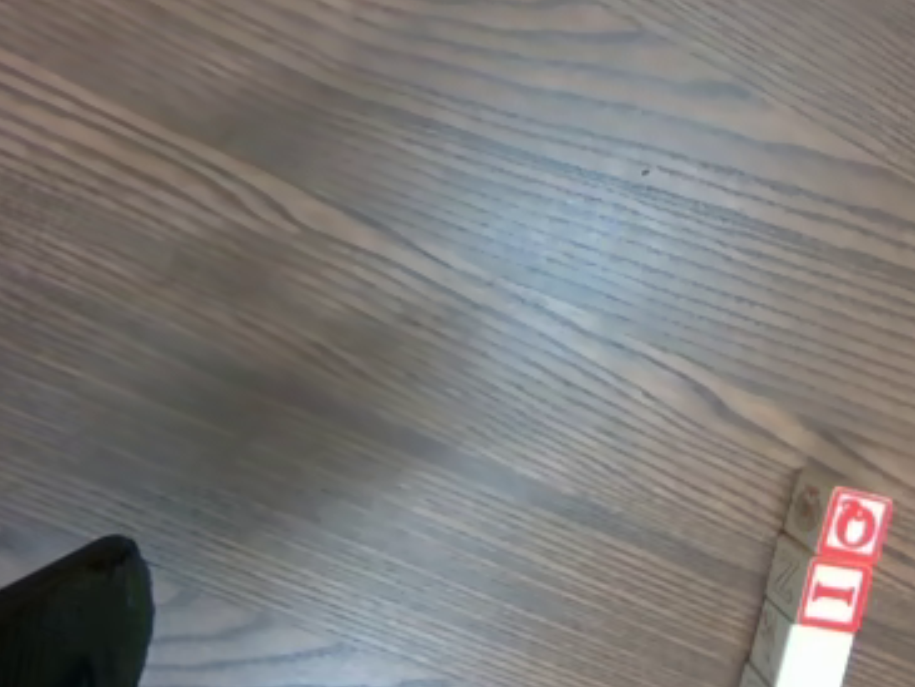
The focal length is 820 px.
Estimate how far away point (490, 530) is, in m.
0.342
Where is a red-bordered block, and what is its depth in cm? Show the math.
Location: (858, 510)
Edges: (844, 563), (865, 496)
Apparent span = √((865 − 844)² + (563 − 496)²) = 70 px
True span ≈ 3.0 cm
Distance = focal length × true span ÷ apparent span = 820 × 3.0 ÷ 70 = 35.1 cm
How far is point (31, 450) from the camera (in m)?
0.302
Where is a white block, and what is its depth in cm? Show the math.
Location: (798, 650)
Edges: (756, 641), (842, 674)
Apparent span = √((842 − 756)² + (674 − 641)²) = 92 px
True span ≈ 3.8 cm
Distance = focal length × true span ÷ apparent span = 820 × 3.8 ÷ 92 = 33.9 cm
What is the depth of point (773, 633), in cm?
35.6
